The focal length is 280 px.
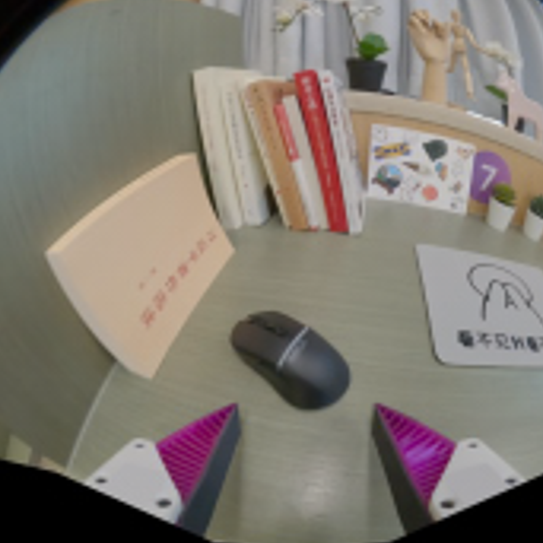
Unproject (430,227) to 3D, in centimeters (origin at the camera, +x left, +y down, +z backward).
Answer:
(-25.9, -8.0, -40.4)

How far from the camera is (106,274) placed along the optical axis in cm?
20.5

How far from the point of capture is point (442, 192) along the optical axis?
1.446 feet

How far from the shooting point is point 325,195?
0.37m

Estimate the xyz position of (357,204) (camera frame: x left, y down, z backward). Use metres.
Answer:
(-0.120, -0.098, -0.378)

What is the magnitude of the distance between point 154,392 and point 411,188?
0.52 meters

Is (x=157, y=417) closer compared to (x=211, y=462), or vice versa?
(x=211, y=462)

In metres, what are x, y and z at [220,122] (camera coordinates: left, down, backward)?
(0.074, -0.206, -0.338)

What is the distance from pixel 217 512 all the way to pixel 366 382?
0.16 m

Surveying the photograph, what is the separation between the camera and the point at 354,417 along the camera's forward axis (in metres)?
0.18

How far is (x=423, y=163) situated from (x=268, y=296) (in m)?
0.39

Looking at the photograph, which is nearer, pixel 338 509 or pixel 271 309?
pixel 338 509

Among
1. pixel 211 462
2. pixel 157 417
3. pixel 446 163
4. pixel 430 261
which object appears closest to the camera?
pixel 211 462

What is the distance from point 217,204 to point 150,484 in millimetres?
386

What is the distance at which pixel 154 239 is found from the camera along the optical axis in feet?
0.85

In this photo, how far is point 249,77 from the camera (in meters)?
0.30

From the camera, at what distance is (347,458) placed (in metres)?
0.16

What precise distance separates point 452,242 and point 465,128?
23.6 cm

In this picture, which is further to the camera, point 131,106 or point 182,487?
point 131,106

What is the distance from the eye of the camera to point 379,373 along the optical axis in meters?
0.21

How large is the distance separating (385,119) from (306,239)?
280 mm

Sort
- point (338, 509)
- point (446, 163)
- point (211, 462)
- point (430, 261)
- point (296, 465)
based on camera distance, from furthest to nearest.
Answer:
point (446, 163) > point (430, 261) > point (296, 465) > point (338, 509) > point (211, 462)

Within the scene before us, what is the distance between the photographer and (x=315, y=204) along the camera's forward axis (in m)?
0.38
